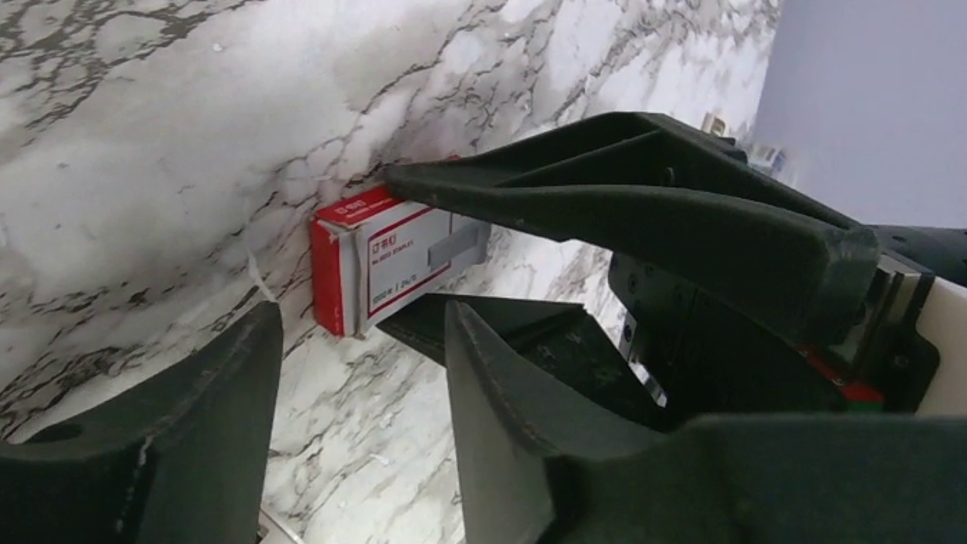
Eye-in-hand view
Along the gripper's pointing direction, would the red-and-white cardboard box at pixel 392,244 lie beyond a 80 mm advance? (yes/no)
No
